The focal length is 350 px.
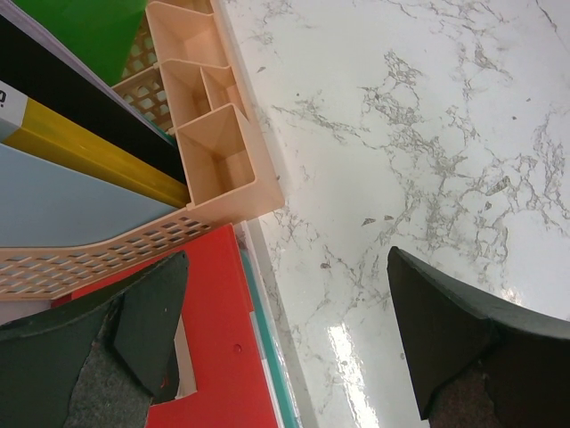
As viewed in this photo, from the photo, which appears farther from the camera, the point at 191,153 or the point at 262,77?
the point at 262,77

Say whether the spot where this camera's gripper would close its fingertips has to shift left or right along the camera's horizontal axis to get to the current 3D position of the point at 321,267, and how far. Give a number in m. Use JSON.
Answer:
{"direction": "right", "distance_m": 0.033}

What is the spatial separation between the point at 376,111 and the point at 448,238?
0.500 feet

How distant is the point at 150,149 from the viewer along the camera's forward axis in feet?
0.988

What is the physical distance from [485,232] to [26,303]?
19.98 inches

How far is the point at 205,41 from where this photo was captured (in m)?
0.420

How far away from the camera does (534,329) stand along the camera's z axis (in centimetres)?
6.7

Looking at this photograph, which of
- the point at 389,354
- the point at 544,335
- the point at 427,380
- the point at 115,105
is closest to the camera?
the point at 544,335

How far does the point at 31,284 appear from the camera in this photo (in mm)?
367

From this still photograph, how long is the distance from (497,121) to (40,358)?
393 mm

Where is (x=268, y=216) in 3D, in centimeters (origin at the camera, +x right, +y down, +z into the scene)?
(-2.3, 0.1, 38.3)

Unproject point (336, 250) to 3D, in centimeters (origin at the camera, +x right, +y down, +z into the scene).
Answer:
(4.7, 3.6, 35.6)

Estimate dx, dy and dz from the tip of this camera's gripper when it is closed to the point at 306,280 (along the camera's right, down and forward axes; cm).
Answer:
(1.9, 4.8, 20.8)

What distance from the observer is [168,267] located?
0.126m

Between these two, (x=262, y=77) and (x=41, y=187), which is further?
(x=262, y=77)

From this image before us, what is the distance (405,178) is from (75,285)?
1.303ft

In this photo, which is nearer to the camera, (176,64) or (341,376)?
(341,376)

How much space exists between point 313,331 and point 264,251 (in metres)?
0.095

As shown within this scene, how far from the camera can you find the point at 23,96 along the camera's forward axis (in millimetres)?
183

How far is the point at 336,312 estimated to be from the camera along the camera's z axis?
1.127 feet

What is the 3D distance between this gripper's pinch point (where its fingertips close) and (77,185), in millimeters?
165

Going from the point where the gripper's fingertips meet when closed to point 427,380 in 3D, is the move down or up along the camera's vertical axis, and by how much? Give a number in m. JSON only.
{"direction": "down", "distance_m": 0.032}

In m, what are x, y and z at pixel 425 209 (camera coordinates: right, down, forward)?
(0.133, -0.006, 0.342)

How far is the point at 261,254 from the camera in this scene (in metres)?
0.376

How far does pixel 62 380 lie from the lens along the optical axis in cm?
6.8

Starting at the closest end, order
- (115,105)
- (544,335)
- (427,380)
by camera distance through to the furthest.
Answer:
1. (544,335)
2. (427,380)
3. (115,105)

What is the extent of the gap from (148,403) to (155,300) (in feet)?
0.104
